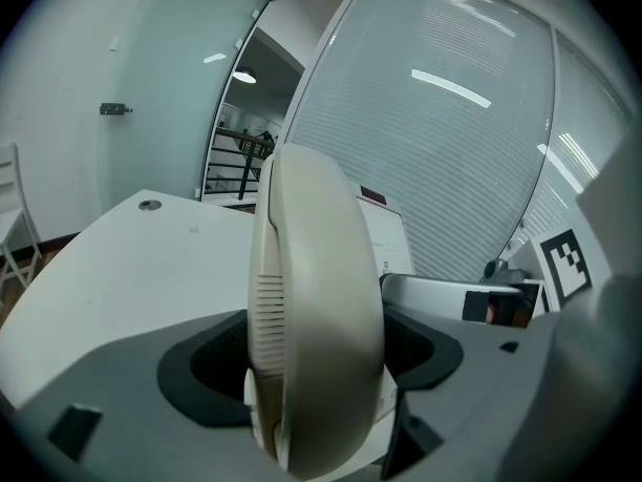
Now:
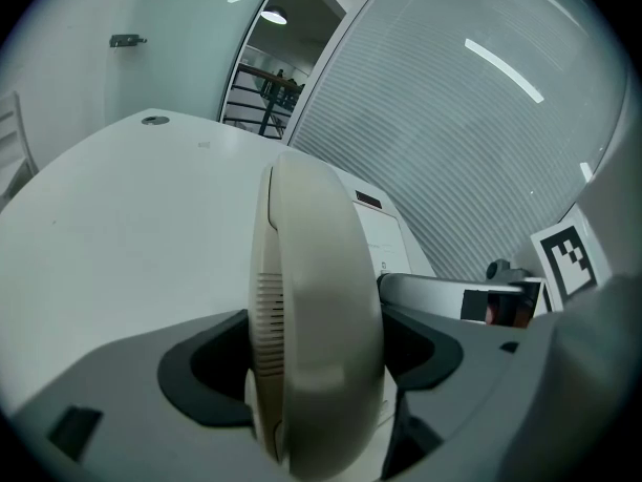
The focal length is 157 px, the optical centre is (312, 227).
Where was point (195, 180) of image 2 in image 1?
[192, 264]
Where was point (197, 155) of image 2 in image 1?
[190, 241]
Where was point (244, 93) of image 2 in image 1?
[224, 154]
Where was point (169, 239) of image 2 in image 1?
[182, 312]
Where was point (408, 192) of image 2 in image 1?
hidden
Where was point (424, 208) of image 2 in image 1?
hidden
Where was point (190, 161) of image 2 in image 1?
[185, 247]
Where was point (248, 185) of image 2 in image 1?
[230, 263]
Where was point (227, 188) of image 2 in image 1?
[215, 268]
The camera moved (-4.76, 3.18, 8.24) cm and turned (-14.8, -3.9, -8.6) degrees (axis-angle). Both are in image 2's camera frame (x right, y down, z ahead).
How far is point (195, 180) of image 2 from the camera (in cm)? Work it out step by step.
Same point in image 1: (192, 264)
Lens distortion: too large to triangulate
Depth by eye ≈ 17.1 cm
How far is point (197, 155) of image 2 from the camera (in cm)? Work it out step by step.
Same point in image 1: (190, 241)
Lens distortion: too large to triangulate
Depth by eye ≈ 20.1 cm
